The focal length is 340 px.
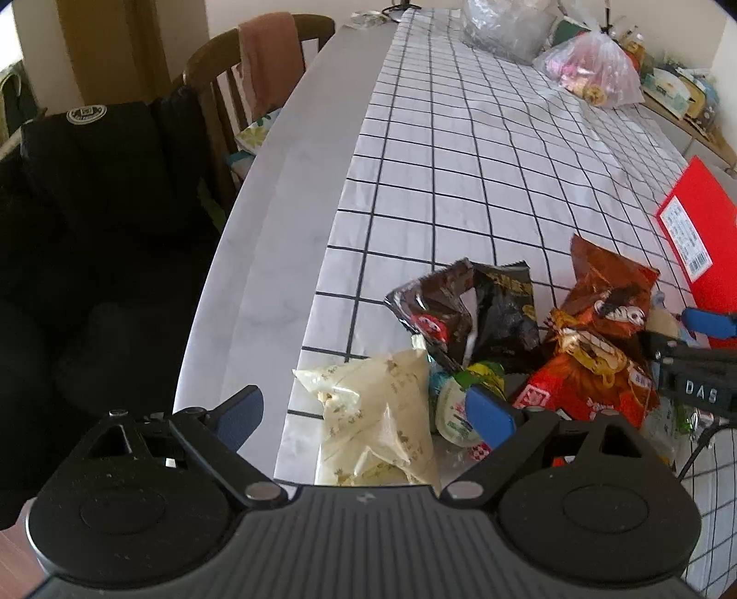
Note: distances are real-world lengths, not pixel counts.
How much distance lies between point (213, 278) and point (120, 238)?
358 mm

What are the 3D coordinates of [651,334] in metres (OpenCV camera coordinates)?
(0.194, 0.018, 0.172)

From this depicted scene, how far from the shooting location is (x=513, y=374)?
0.181 m

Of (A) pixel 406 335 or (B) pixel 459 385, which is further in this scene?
(A) pixel 406 335

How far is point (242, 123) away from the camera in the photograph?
0.661 meters

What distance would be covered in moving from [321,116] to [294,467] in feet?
1.119

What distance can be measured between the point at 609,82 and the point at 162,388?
92.3 centimetres

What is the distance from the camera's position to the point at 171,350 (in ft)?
1.347

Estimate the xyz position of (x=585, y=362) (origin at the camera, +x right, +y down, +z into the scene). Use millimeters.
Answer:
(120, 30, 158)

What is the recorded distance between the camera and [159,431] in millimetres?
78

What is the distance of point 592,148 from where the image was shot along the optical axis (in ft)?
1.220

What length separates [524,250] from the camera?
0.251m

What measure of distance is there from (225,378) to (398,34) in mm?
737

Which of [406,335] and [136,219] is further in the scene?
[136,219]

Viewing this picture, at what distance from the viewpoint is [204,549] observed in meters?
0.040

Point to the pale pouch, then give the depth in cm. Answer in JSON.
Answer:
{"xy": [373, 415], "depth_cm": 14.1}

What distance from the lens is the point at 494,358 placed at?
18.4 cm

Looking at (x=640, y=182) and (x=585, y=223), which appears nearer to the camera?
(x=585, y=223)
